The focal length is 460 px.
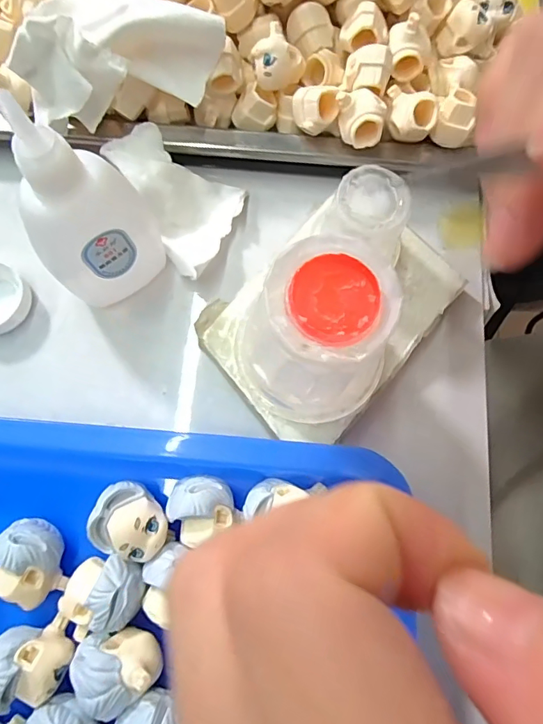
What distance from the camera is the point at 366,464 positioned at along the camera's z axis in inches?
6.43

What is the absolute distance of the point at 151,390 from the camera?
0.637 feet

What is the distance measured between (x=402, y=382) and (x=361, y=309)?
7.2cm

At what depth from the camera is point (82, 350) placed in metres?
0.20

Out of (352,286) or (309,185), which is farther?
(309,185)

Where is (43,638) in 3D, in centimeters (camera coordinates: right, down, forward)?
(-7.5, 9.1, 15.5)

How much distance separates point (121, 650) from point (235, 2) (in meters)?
0.25

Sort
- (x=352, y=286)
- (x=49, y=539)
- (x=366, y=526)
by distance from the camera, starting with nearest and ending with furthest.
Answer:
(x=366, y=526) < (x=352, y=286) < (x=49, y=539)

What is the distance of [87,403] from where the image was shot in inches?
7.55

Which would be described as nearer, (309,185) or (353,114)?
(353,114)

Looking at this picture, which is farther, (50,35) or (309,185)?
(309,185)

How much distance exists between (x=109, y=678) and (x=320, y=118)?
217 millimetres

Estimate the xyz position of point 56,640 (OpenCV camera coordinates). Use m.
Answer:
(-0.072, 0.093, 0.157)

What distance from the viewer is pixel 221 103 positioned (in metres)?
0.21

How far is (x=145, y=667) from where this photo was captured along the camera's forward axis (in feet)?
0.49

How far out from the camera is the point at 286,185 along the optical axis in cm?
21.7

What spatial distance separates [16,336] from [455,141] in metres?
0.21

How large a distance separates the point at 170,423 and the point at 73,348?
0.179 ft

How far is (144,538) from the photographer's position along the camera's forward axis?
0.16 meters

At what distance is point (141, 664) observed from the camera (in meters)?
0.15

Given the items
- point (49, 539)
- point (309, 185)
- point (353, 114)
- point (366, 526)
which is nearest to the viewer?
point (366, 526)

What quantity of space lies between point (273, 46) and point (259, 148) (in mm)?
40

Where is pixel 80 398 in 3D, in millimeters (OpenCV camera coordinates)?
(-80, 15, 192)
